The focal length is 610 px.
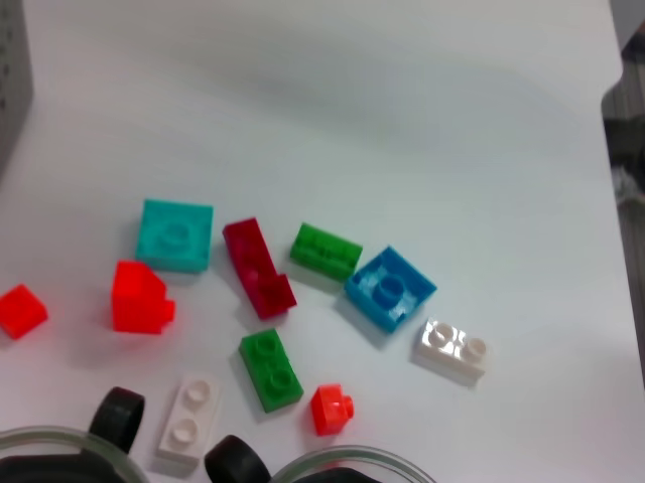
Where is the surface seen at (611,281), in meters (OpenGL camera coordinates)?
(0.156, -0.019, -0.327)

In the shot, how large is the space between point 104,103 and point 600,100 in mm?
319

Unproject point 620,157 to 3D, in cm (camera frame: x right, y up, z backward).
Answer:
(60.0, 17.3, -122.3)

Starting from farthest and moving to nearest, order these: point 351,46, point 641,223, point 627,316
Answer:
point 641,223 > point 351,46 > point 627,316

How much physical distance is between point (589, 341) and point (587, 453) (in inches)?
2.26

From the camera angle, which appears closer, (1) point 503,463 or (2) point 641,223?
(1) point 503,463

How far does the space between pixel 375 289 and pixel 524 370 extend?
0.078m

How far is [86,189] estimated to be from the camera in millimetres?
289

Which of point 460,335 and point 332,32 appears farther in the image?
point 332,32

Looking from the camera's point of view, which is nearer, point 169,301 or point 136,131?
point 169,301

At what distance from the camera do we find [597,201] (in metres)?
0.361

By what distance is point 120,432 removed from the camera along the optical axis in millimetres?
196

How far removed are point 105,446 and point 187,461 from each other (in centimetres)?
4.4

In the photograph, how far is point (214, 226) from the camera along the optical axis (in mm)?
293

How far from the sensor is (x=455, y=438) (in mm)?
257

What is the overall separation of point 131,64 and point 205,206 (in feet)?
0.370

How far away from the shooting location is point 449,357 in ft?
0.884

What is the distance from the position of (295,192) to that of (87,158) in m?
0.103

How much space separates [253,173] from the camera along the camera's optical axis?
1.040 ft

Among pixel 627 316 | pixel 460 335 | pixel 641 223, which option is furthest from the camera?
pixel 641 223

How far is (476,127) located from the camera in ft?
1.236

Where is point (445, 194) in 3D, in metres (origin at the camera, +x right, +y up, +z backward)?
(0.072, 0.028, -0.338)

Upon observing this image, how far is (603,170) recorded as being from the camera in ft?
1.240
